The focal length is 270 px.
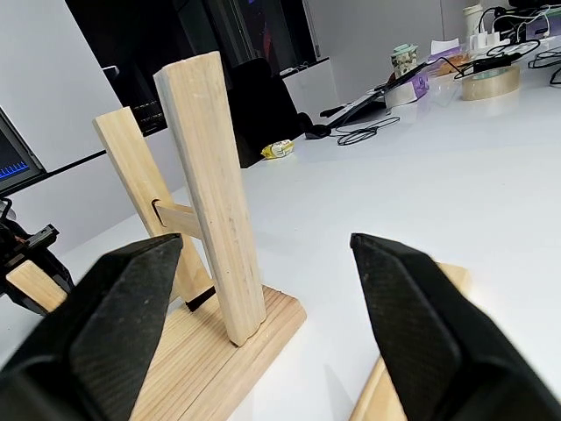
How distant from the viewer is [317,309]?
271 millimetres

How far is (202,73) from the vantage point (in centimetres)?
14.3

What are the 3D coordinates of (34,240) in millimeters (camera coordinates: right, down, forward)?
(-268, 17, 299)

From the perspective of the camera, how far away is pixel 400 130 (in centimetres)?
64.7

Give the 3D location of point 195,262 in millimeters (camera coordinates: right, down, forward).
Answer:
(-85, 41, 295)

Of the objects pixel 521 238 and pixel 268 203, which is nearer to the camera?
pixel 521 238

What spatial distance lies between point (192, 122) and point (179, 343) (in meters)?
0.213

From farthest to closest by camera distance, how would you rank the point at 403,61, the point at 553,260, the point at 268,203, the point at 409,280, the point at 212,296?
the point at 403,61 > the point at 268,203 > the point at 212,296 > the point at 553,260 > the point at 409,280

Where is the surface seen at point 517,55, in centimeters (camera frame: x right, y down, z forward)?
(75.5, -52.4, 80.5)

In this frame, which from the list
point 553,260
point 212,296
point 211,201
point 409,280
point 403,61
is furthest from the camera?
point 403,61

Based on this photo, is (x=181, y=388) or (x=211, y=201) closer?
(x=211, y=201)

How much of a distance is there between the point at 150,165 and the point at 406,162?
42.7 centimetres

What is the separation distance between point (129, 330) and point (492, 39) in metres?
1.503

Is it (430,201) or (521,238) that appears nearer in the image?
(521,238)

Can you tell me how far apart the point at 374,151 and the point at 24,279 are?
2.021 feet

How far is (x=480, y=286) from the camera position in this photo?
0.227 meters

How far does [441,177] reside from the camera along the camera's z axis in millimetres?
397

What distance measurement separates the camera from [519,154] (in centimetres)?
37.3

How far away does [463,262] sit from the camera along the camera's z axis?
25.5 cm

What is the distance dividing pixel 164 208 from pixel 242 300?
116 mm

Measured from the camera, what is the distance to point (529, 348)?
175mm

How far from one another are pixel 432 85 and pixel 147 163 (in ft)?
3.401

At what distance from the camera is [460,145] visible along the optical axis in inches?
18.30
